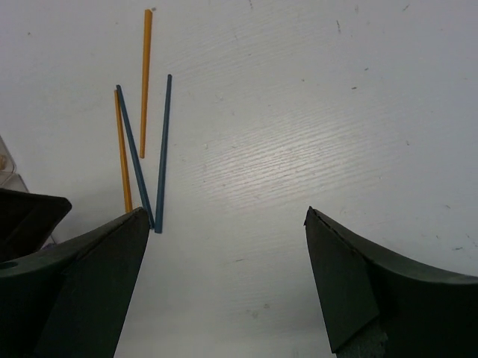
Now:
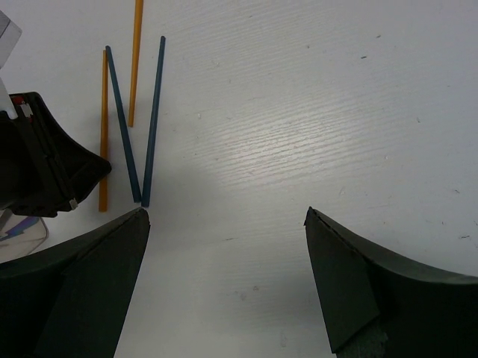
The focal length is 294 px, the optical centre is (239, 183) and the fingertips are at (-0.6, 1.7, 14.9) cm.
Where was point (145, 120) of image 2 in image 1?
[155, 151]
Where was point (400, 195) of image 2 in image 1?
[396, 212]
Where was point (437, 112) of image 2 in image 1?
[424, 135]
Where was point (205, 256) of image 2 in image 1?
[217, 277]
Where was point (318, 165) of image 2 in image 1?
[319, 188]
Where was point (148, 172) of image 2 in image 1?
[160, 200]
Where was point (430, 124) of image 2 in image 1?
[418, 146]
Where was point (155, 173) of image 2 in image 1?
[166, 201]
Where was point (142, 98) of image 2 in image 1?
[152, 131]
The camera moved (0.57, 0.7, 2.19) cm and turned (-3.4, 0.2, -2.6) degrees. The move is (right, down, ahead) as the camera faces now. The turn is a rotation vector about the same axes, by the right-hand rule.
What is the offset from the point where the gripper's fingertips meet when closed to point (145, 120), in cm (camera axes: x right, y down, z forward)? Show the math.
Same point in image 1: (155, 151)
Lens distortion: small, but there's too little parallax to triangulate reliably
Depth ≈ 32.1 cm
Right of the camera = (x - centre x) × depth / focal length = (145 - 239) × 32.1 / 294 = -10.3 cm
Down from the camera = (y - centre y) × depth / focal length = (120 - 183) × 32.1 / 294 = -6.9 cm
From the fingertips = (right, down, depth) - fingertips = (-10.3, -6.9, 32.1) - (-0.6, 1.7, 14.9) = (-9.7, -8.6, 17.2) cm
Would the fingertips close on that exact spot? no
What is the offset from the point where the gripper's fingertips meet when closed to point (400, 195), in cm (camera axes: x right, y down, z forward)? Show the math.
Same point in image 1: (396, 212)
Lens distortion: small
Without the rotation = (396, 212) rotated by (3.4, -0.2, 2.6) degrees = (393, 201)
Parallax in x = 393 - 400 = -7 px, too small to triangulate
Depth ≈ 24.7 cm
Right of the camera ≈ 13.7 cm
Down from the camera ≈ 1.1 cm
From the fingertips = (right, down, depth) - fingertips = (13.7, 1.1, 24.7) - (-0.6, 1.7, 14.9) = (14.3, -0.6, 9.8) cm
Would the fingertips close on that exact spot? no
